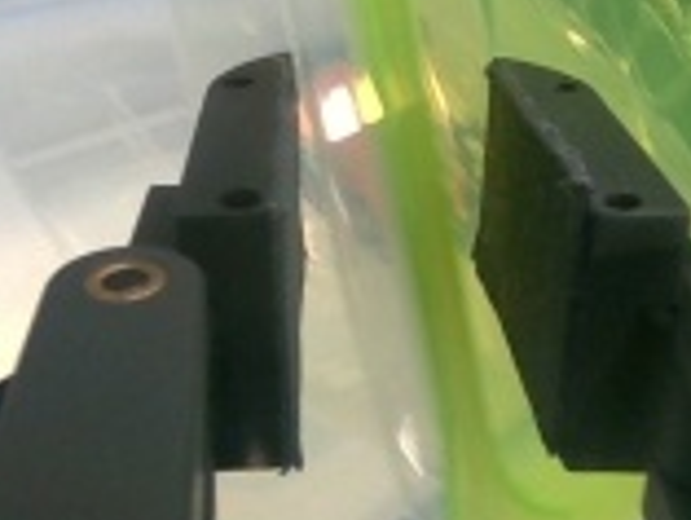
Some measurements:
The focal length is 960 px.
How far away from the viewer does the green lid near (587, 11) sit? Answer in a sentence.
The depth of the green lid near (587, 11) is 184 mm.

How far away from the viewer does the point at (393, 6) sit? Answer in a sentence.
The depth of the point at (393, 6) is 116 mm.

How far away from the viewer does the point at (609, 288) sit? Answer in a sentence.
The depth of the point at (609, 288) is 83 mm.

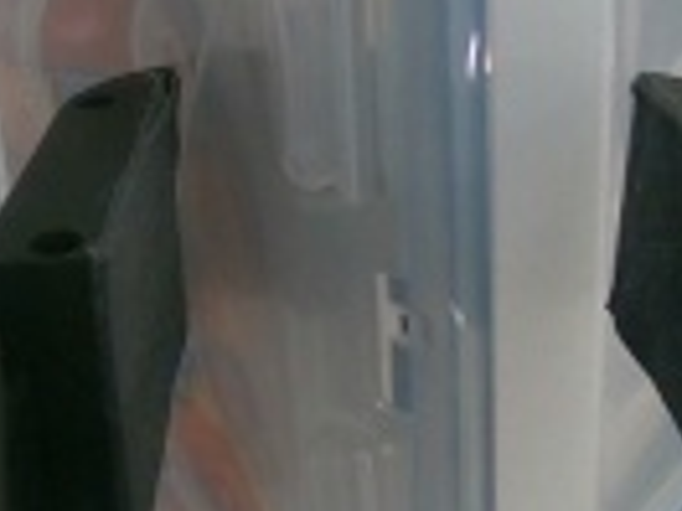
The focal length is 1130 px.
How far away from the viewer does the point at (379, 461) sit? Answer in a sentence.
The depth of the point at (379, 461) is 120 mm.

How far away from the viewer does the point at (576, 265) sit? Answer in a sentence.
The depth of the point at (576, 265) is 140 mm.

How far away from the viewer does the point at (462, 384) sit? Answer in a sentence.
The depth of the point at (462, 384) is 109 mm.

